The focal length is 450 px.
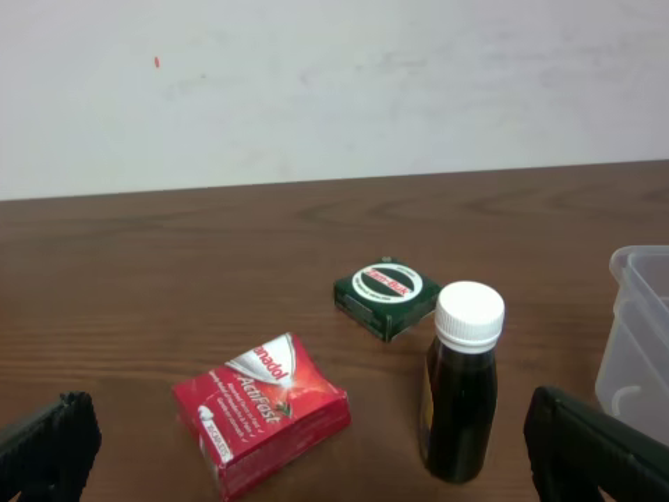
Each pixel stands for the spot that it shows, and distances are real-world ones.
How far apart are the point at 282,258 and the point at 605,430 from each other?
0.397 m

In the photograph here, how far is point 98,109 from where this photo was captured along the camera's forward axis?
22.65 inches

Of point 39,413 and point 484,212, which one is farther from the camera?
point 484,212

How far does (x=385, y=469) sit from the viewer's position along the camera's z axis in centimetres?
26.3

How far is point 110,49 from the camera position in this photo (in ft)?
1.766

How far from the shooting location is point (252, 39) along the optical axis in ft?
1.759

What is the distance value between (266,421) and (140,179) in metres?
0.486

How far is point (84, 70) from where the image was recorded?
0.550 metres

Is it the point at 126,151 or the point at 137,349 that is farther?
the point at 126,151

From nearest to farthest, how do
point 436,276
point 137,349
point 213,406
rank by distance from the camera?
point 213,406 < point 137,349 < point 436,276

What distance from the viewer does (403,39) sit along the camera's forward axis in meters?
0.539

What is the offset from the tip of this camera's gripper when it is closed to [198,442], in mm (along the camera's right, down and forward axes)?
(-71, 78, 162)

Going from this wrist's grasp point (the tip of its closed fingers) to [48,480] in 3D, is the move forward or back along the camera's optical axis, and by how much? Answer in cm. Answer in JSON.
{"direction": "back", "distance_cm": 1.8}

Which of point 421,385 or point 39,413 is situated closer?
point 39,413

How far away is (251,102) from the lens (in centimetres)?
57.4

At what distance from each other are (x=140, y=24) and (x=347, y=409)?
0.506m

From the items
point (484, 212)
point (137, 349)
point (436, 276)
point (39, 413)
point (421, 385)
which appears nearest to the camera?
point (39, 413)

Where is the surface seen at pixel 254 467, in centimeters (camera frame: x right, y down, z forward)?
(-4.5, 12.0, 24.8)

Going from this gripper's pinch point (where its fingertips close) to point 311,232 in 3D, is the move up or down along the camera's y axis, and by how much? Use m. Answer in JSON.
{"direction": "up", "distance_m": 0.055}

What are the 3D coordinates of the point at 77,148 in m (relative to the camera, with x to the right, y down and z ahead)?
(-0.358, -0.143, 0.601)

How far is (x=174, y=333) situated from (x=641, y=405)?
320 mm

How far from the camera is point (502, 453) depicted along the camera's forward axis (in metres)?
0.270

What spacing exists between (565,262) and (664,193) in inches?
8.19

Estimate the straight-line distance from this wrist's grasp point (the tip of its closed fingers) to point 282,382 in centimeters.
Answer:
18.7

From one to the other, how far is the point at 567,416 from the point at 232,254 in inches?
16.47

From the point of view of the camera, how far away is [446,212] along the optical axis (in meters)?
0.527

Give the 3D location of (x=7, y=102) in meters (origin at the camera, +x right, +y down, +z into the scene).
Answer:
(-0.436, -0.198, 0.568)
